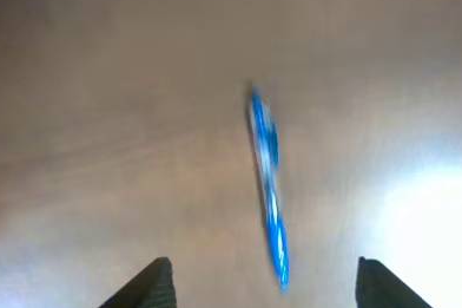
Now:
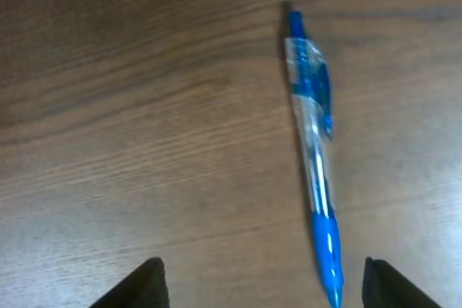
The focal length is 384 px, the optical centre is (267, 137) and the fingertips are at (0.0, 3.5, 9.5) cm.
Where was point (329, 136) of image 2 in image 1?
[277, 171]
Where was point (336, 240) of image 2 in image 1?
[284, 238]
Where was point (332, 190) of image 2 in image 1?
[280, 206]
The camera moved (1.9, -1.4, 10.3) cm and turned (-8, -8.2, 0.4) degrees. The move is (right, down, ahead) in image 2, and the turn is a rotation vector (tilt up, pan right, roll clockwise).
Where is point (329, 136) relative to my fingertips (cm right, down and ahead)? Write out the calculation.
Match in image 1: (277, 171)
Lens distortion: small
Corrected for the turn = (277, 171) rotated by (8, 8.2, -0.4) degrees = (333, 117)
Shift in y = 117 - 136 = -19 px
Pixels from centre = 117 - 137 = -20 px
Depth = (focal length * move down - pixels from centre * move ahead) / shift = (384 * (-1.4) - (-20) * 10.3) / (-19) = (-537.6 - (-206)) / (-19) = -331.6 / (-19) = 17.5 cm
Right of the camera = (x - centre x) * depth / focal length = (329 - 267) * 17.5 / 384 = 2.8 cm
Down from the camera = (y - centre y) * depth / focal length = (136 - 137) * 17.5 / 384 = 0.0 cm
From the fingertips = (right, down, depth) - fingertips = (2.8, 0.0, 17.5) - (0.0, 3.5, 9.5) = (2.8, -3.5, 8.0) cm
Between the fingers? no
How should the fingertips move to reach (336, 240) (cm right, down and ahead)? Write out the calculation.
Match in image 1: (284, 238)
Lens distortion: small
Corrected for the turn = (284, 238) rotated by (8, 8.2, -0.4) degrees = (339, 183)
Shift in y = 183 - 240 = -57 px
Pixels from centre = 183 - 137 = 46 px
Depth = (focal length * move down - pixels from centre * move ahead) / shift = (384 * (-1.4) - 46 * 10.3) / (-57) = (-537.6 - 473.8) / (-57) = -1011.4 / (-57) = 17.7 cm
Right of the camera = (x - centre x) * depth / focal length = (336 - 267) * 17.7 / 384 = 3.2 cm
Down from the camera = (y - centre y) * depth / focal length = (240 - 137) * 17.7 / 384 = 4.7 cm
From the fingertips = (right, down, depth) - fingertips = (3.2, 4.7, 17.7) - (0.0, 3.5, 9.5) = (3.2, 1.2, 8.2) cm
Between the fingers? no
